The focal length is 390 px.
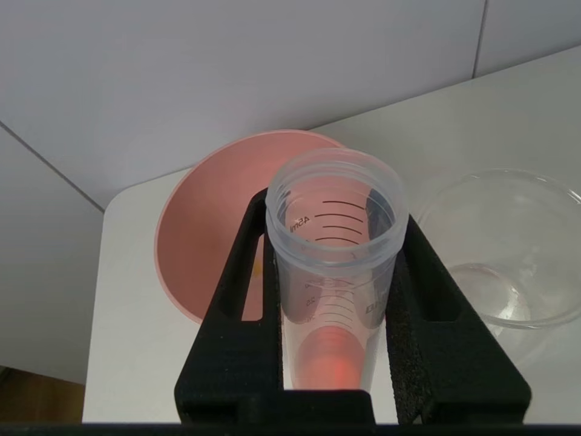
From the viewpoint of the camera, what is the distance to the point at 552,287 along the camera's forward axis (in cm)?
25.8

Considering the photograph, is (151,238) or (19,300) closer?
(151,238)

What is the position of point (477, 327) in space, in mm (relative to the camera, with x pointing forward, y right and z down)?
(73, 35, 21)

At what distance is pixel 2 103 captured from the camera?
0.29 m

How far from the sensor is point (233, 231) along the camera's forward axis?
315mm

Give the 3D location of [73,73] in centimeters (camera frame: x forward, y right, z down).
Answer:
(28.8, -16.1, -10.7)

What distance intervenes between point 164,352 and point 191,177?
14.1cm

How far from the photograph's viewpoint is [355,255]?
87 mm

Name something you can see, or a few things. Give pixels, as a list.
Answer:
- red test tube [332, 272]

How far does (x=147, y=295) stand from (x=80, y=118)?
0.16 meters

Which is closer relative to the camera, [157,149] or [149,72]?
[149,72]

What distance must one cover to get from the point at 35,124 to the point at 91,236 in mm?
167

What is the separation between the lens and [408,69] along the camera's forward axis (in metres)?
0.35

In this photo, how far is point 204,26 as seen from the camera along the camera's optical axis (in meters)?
0.28

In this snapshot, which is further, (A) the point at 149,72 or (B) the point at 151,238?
(B) the point at 151,238

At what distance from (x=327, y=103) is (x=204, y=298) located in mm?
208

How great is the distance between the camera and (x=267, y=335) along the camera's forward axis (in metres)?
0.07

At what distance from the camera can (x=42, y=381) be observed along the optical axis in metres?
1.12
